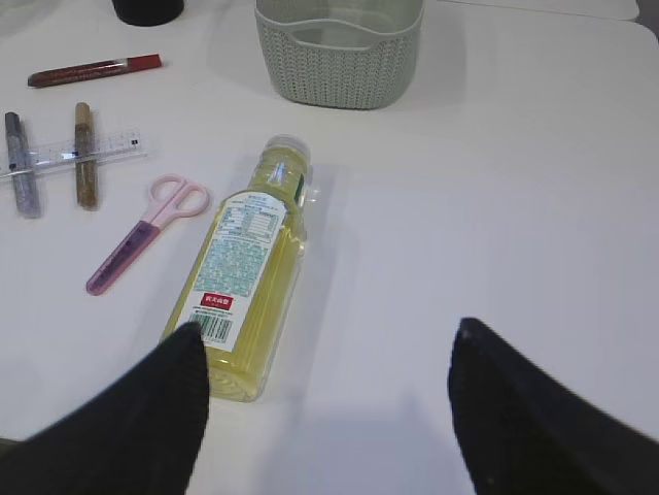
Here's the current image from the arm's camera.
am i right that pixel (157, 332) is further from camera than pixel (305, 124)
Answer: Nope.
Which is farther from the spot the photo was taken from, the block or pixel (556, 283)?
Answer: I can't find the block in this picture.
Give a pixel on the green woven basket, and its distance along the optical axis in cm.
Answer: (340, 53), 43.8 centimetres
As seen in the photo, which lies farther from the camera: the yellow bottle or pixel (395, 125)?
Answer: Probably pixel (395, 125).
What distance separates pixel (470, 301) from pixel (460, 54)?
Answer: approx 31.4 centimetres
